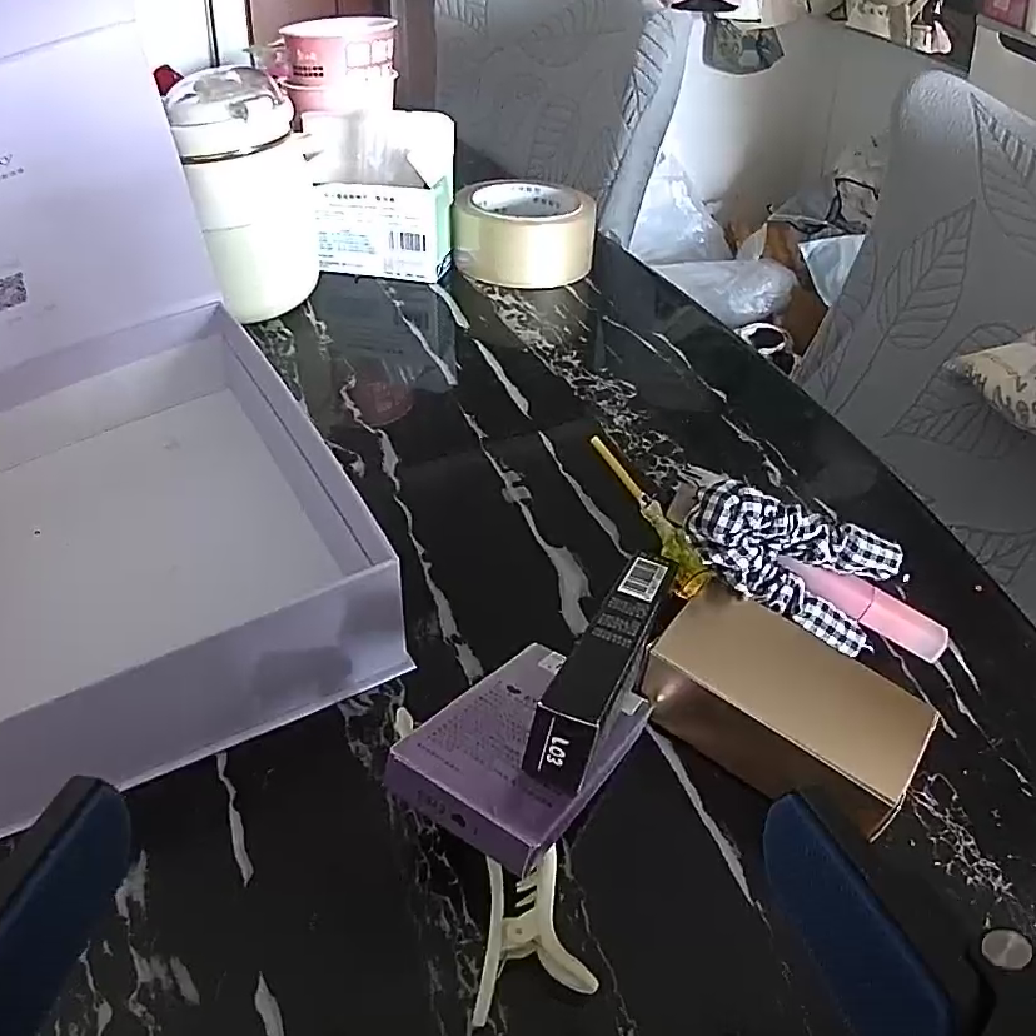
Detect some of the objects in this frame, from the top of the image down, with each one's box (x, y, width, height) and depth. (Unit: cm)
- clear tape roll: [453, 180, 144, 109], 48.3 cm
- black white checkered scrunchie: [684, 478, 219, 179], 25.5 cm
- black small box: [523, 556, 148, 237], 21.2 cm
- pink tube: [778, 557, 172, 106], 26.6 cm
- gold box: [643, 584, 295, 254], 23.6 cm
- purple small box: [385, 644, 266, 231], 21.0 cm

